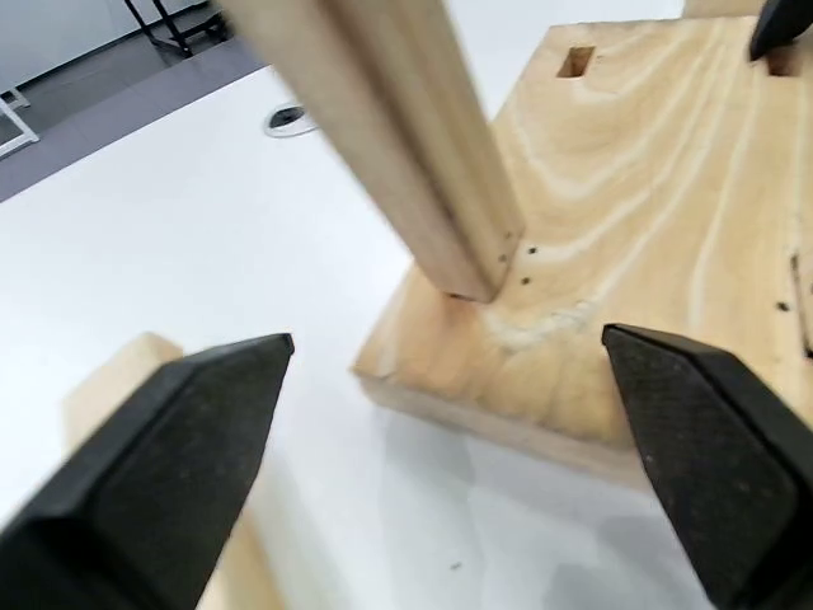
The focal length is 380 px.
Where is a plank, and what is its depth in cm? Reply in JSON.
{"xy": [376, 70], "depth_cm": 7.2}
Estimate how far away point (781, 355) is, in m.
0.097
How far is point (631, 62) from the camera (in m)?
0.176
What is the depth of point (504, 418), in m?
0.109
